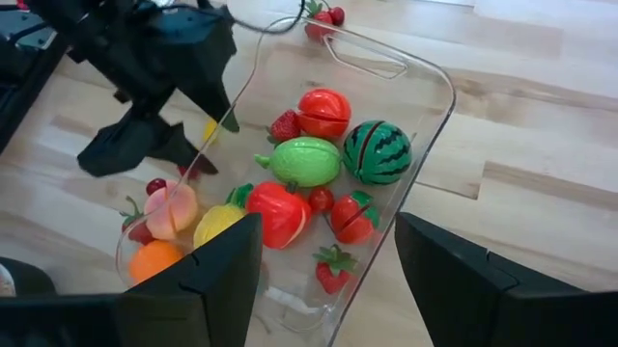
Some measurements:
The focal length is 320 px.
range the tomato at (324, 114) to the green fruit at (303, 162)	0.053 metres
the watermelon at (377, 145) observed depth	0.273 metres
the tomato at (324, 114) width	0.051 metres
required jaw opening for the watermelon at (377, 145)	0.058 metres
